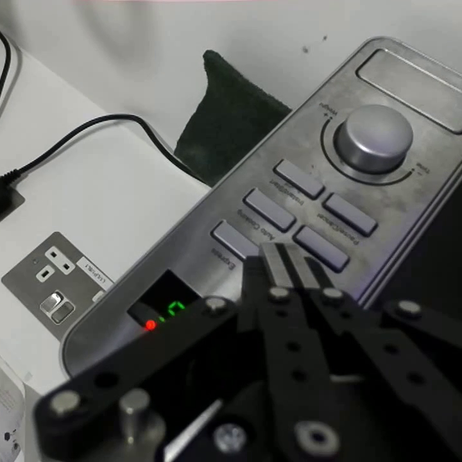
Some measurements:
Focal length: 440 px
Which one is farther, camera-wise: the socket or the knob?
It's the socket.
If you stretched a string from the Express button seen at (234,240) straight to the knob seen at (376,138), how long would it be in inches?
3.1 inches
what depth is the Express button at
(Unit: inches)
The depth is 7.2 inches.
Looking at the picture, what's the actual width of the knob in inches?
Approximately 1.2 inches.
whats closer to the camera the display or the dark cloth
It's the display.
